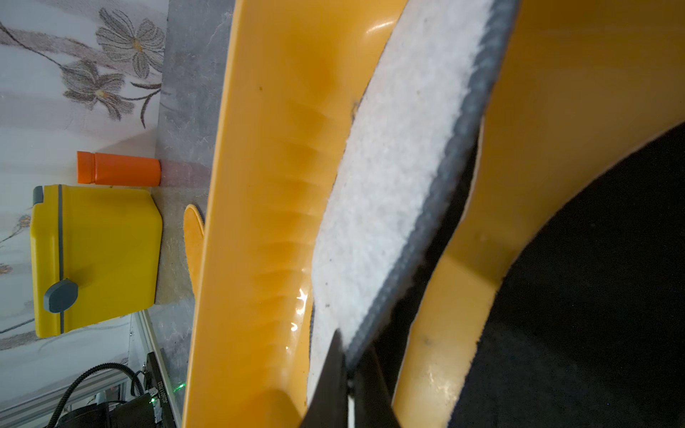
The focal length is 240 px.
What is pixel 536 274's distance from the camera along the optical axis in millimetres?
89

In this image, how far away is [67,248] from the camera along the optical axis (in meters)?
0.378

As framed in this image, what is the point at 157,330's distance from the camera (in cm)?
51.3

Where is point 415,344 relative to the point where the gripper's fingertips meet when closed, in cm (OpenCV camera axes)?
(3.5, 1.7, 3.3)

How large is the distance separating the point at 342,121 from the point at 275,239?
89 millimetres

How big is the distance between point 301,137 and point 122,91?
571 millimetres

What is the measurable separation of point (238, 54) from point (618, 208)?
16.4cm

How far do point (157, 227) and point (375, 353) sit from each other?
0.544 m

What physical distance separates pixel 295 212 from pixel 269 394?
6.18 inches

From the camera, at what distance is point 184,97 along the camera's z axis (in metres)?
0.386

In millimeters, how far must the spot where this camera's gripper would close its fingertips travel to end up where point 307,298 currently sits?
105

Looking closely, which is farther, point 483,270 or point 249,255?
point 249,255

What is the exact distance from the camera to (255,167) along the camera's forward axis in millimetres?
146

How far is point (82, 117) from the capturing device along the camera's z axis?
0.467 metres

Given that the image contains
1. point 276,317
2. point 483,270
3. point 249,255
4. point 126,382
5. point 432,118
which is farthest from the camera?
point 126,382

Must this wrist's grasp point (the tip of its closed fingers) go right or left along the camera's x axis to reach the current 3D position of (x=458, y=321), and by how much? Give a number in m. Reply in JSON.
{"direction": "right", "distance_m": 0.052}

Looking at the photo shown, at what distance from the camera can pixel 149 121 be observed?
1.757 feet

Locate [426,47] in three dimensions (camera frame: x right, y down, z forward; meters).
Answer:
(0.022, -0.042, 0.068)

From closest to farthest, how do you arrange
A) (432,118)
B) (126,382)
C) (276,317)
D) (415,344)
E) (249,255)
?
(432,118), (415,344), (249,255), (276,317), (126,382)

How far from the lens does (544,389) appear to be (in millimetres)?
88

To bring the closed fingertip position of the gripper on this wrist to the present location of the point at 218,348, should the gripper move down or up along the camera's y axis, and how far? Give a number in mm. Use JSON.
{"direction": "down", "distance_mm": 42}

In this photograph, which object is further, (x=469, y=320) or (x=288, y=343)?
(x=288, y=343)

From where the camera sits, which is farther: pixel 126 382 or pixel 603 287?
pixel 126 382

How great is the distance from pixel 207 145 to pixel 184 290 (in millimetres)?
228

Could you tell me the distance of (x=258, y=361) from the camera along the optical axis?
19.7 cm

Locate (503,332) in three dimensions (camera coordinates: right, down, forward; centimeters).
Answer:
(6.2, 4.6, 9.5)

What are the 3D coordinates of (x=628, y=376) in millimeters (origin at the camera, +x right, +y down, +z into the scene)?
(87, 49, 75)
